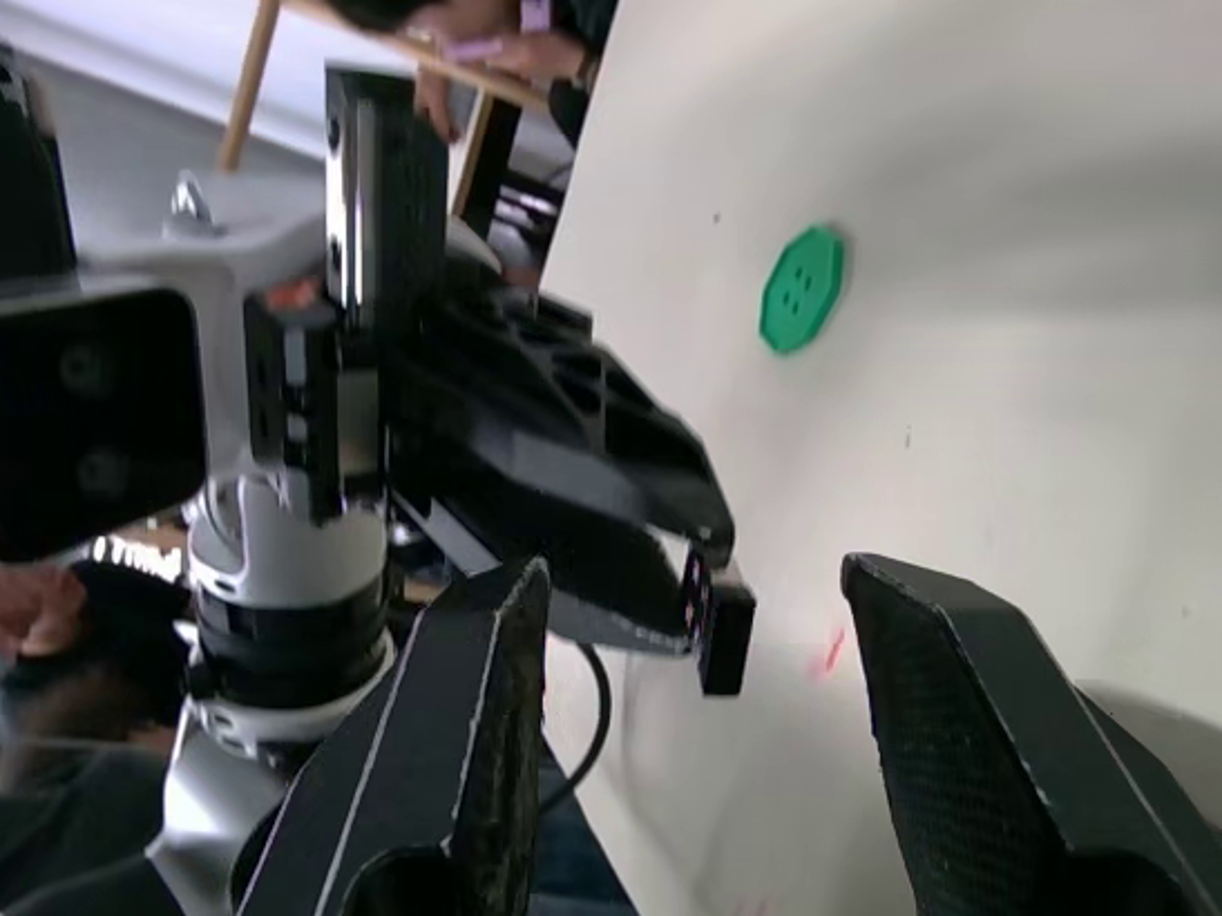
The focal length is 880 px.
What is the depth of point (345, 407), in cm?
15.2
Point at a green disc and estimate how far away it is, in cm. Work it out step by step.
Position in the image: (800, 289)
Endpoints: (773, 349), (834, 227)
Size in the image = √((834 - 773)² + (349 - 227)²) = 136 px
Physical size ≈ 4.9 cm
Distance = focal length × physical size / size in the image = 880 × 4.9 / 136 = 31.7 cm
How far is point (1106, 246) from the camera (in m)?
0.214
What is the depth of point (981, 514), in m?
0.230
